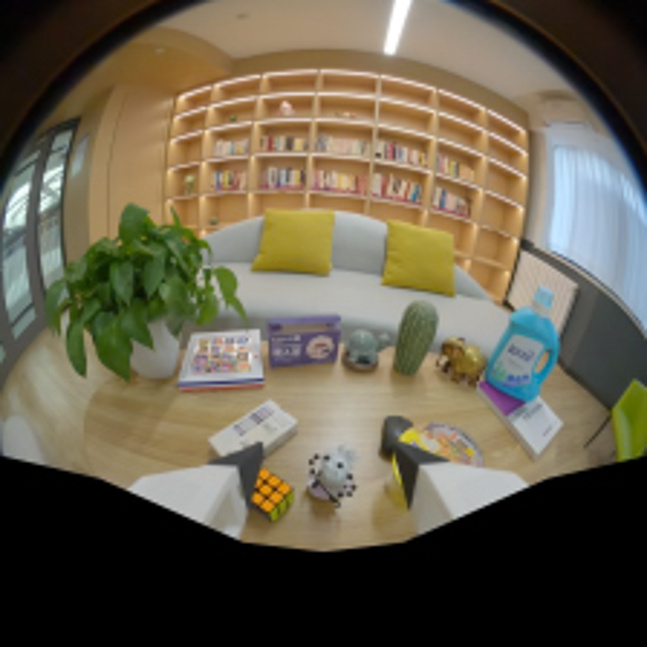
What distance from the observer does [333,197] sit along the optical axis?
2356 mm

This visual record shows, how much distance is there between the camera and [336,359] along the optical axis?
61.2 centimetres

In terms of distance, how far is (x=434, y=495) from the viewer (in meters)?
0.07

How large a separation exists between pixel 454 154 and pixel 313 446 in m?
2.95

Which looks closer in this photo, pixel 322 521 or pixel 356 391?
pixel 322 521

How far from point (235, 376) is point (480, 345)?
85.1 centimetres

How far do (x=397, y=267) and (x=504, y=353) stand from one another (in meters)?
0.82

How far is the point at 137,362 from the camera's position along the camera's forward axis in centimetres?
43.0

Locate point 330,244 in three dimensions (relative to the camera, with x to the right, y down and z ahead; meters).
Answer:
(0.037, -0.426, 1.277)

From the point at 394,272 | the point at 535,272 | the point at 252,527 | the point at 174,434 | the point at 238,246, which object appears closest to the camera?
the point at 252,527

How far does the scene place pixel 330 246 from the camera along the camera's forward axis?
4.190ft

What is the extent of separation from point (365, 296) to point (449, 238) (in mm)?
643

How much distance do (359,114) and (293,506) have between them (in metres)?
2.88

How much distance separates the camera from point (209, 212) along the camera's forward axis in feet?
7.91

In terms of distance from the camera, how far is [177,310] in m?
0.37

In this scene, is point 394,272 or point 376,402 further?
point 394,272

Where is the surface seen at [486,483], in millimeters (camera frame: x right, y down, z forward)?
(60, 58, 63)

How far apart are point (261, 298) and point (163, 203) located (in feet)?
7.69

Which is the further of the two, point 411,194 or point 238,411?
point 411,194

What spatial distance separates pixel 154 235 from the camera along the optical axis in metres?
0.36

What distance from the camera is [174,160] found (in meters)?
2.02

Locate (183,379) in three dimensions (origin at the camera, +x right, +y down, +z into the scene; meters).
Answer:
(-0.295, 0.115, 0.465)

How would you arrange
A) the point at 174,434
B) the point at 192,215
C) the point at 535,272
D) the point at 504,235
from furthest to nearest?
the point at 192,215 > the point at 504,235 > the point at 535,272 > the point at 174,434
